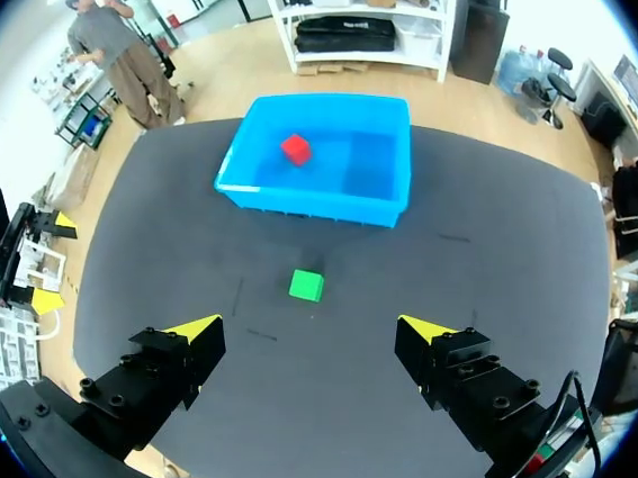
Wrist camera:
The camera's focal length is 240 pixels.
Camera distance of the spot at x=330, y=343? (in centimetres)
26 centimetres.
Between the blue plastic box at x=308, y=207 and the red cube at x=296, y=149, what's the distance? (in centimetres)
10 centimetres.
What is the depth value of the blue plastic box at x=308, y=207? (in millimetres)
280 millimetres.
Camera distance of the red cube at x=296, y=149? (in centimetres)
31 centimetres.
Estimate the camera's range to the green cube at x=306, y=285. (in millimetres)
258 millimetres.
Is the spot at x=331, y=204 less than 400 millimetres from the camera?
Yes.
